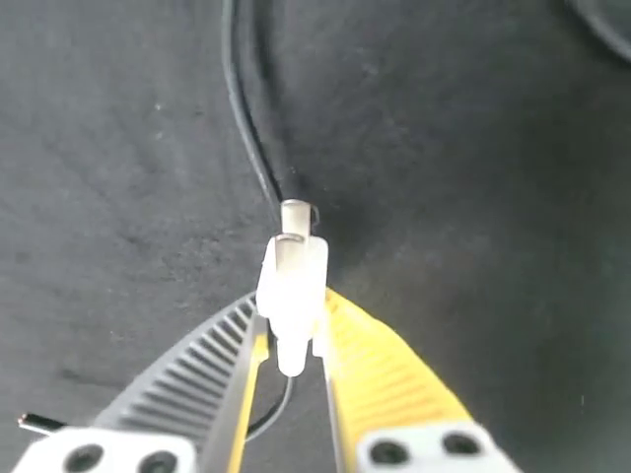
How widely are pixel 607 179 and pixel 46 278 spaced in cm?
16.5

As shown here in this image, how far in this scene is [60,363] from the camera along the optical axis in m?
0.160

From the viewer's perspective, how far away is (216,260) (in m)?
0.136

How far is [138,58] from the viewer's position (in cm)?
10.5

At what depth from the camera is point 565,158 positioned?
0.118m

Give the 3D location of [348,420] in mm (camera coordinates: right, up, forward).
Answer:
(8, -34, 82)

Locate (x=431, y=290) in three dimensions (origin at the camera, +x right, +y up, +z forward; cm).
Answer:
(4.0, -1.9, 14.2)

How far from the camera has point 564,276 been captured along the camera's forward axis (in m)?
0.138

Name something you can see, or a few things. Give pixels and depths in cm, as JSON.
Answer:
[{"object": "white plug", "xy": [292, 280], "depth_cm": 11.0}]

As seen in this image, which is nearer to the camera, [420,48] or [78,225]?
[420,48]

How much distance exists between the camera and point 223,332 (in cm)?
10.3

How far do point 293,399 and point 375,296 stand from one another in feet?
0.188

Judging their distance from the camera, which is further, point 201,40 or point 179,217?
point 179,217

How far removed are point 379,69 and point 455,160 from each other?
0.032 metres

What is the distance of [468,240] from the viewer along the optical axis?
132 millimetres

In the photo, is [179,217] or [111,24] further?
[179,217]

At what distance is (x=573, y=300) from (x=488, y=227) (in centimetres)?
4.2

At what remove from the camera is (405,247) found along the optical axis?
0.133 meters
